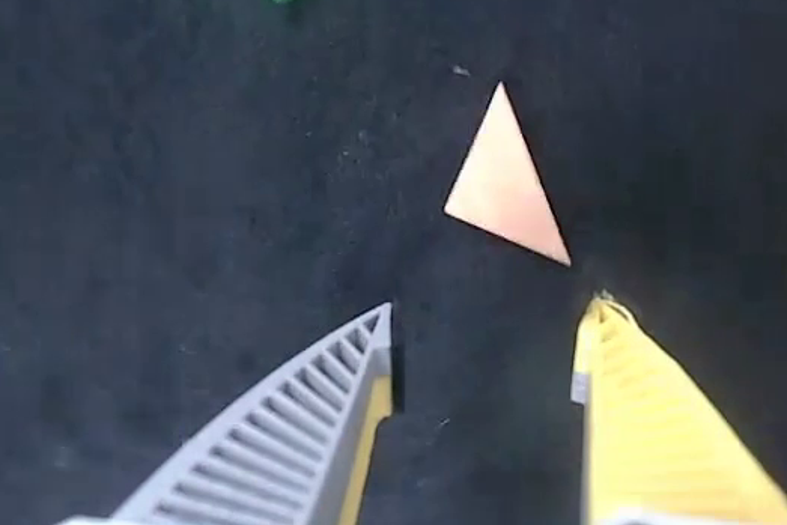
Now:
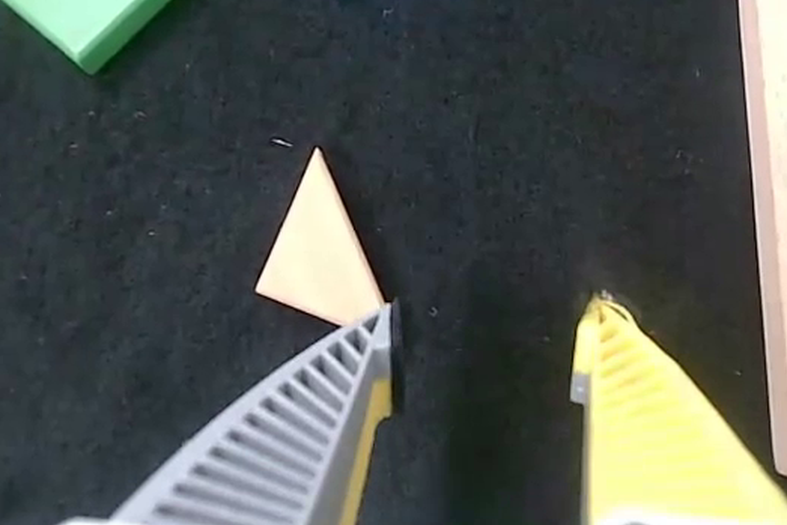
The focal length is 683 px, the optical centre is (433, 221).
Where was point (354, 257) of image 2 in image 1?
[532, 185]
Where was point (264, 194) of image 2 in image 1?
[444, 120]
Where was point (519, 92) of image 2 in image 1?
[687, 20]
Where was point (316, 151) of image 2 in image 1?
[500, 84]
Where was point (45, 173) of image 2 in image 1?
[250, 98]
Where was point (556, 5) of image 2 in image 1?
out of view
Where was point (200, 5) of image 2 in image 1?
out of view
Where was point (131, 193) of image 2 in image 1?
[327, 117]
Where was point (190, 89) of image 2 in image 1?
[372, 16]
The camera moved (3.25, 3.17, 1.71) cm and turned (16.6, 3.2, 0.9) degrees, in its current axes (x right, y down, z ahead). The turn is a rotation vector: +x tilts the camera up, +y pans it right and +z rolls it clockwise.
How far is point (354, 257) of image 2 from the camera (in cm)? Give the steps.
Same point in image 1: (532, 185)
Lens distortion: small
Without the rotation = (532, 185) rotated by (-16.6, -3.2, -0.9) degrees = (496, 384)
Disparity in x = 496 − 354 = 142 px
Pixels from centre = 496 − 433 = 63 px
Depth = (focal length × move right − pixels from centre × move ahead) ÷ disparity = (683 × 3.25 − 63 × 1.71) ÷ 142 = (2219.75 − 107.73) ÷ 142 = 2112.02 ÷ 142 = 14.9 cm
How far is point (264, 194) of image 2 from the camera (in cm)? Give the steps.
Same point in image 1: (444, 120)
Lens distortion: small
Without the rotation = (444, 120) rotated by (-16.6, -3.2, -0.9) degrees = (406, 319)
Disparity in x = 406 − 264 = 142 px
Pixels from centre = 406 − 433 = -27 px
Depth = (focal length × move right − pixels from centre × move ahead) ÷ disparity = (683 × 3.25 − (-27) × 1.71) ÷ 142 = (2219.75 − (-46.17)) ÷ 142 = 2265.92 ÷ 142 = 16.0 cm
